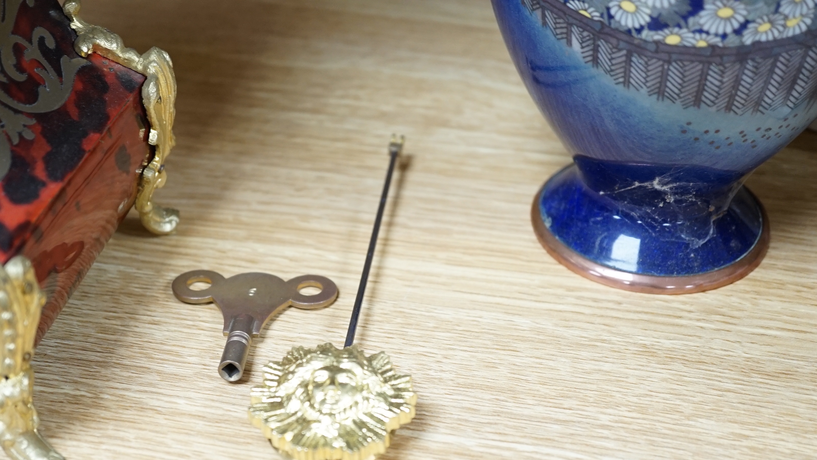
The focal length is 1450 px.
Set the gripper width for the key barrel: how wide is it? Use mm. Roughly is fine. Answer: 7 mm
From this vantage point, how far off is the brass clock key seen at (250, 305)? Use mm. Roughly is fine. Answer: 470 mm
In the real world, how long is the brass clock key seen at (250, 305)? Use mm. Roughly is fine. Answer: 51 mm
